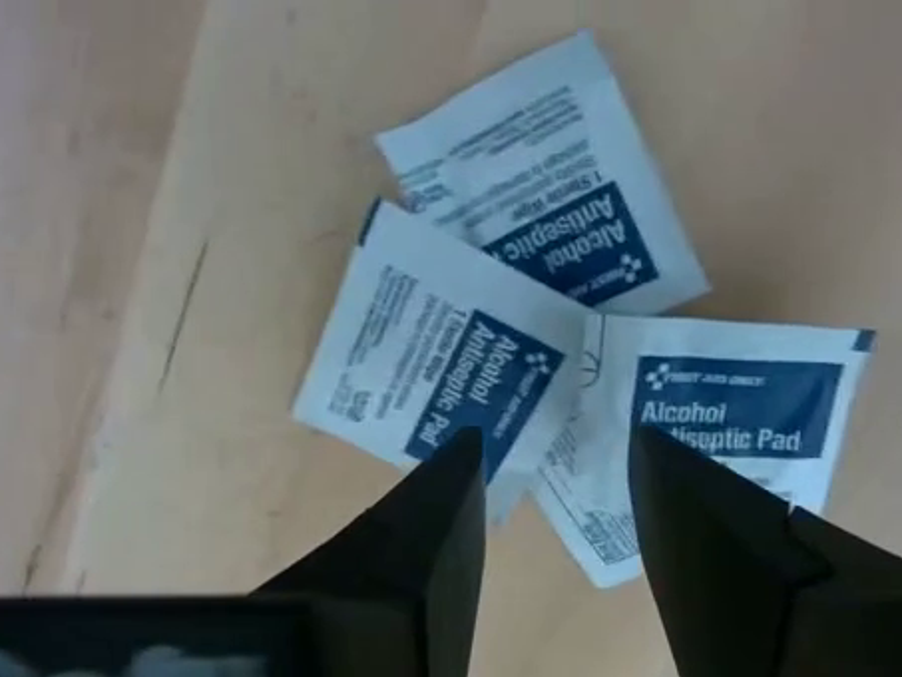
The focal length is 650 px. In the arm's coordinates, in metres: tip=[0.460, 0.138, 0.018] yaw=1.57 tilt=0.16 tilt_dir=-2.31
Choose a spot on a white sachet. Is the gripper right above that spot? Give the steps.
White sachet: pixel (524, 166)
Going straight down, the gripper lands at: (573, 428)
Offset right in the image ≈ -0.010 m
Offset up in the image ≈ 0.048 m
Image right, in the arm's axes = (cos(yaw), sin(yaw)) = (cos(1.57), sin(1.57)) = (0.001, 1.000)
Image up, in the arm's axes = (-sin(yaw), cos(yaw)) = (-1.000, 0.001)
Move = offset right × image right + offset up × image up = -0.010 × (0.001, 1.000) + 0.048 × (-1.000, 0.001) = (-0.048, -0.010) m
New position = tip + move = (0.460, 0.138) + (-0.048, -0.010) = (0.412, 0.128) m
Length of the move = √((-0.048)² + (-0.010)²) = 0.049 m
Lined up (within 0.02 m)? 0.049 ≥ 0.02, so no
